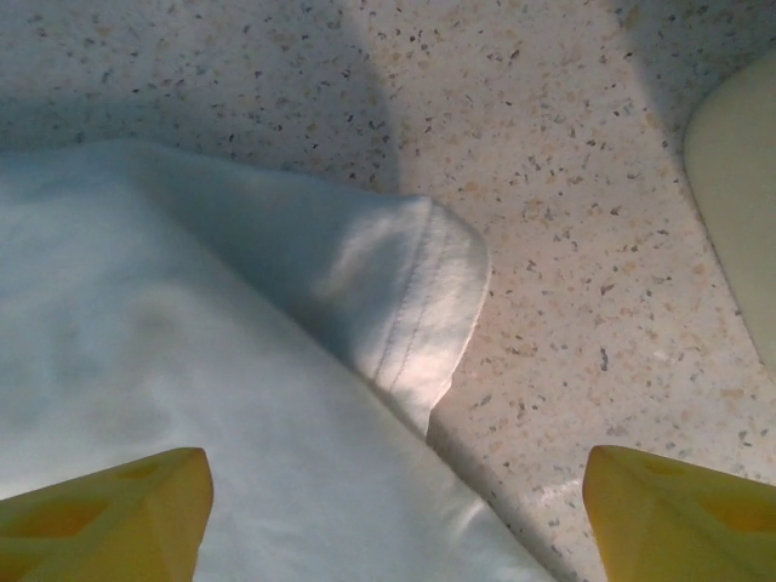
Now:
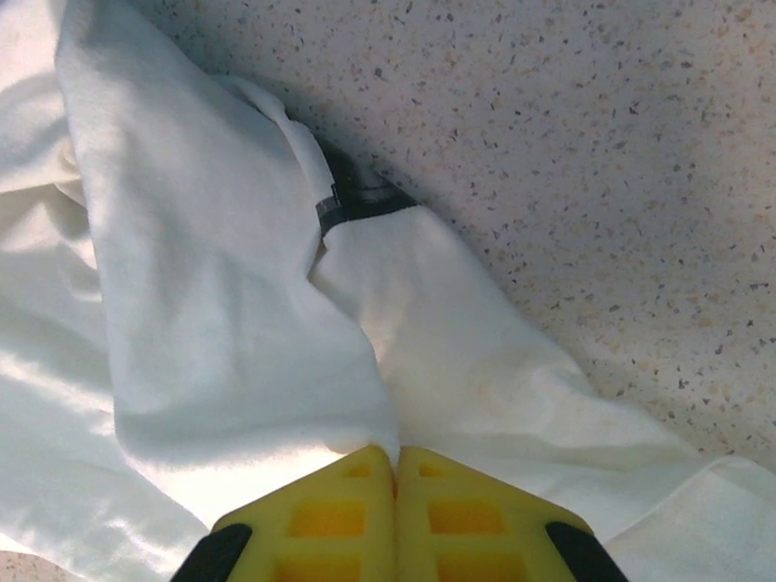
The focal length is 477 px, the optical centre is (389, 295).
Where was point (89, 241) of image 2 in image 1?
out of view
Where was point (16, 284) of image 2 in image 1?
out of view
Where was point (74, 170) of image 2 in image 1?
out of view
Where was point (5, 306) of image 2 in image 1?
out of view
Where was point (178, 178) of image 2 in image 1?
out of view
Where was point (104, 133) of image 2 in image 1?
out of view
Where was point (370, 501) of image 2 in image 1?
on the gripper
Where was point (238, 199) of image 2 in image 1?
out of view
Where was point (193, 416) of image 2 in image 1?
out of view
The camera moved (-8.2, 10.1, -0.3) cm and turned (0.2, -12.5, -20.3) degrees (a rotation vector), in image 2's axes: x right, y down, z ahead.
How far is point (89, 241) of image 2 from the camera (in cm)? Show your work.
Match in image 1: out of view, so can't triangulate
Depth ≈ 22.3 cm
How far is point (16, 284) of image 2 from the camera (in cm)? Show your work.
Match in image 1: out of view, so can't triangulate
Depth ≈ 23.7 cm
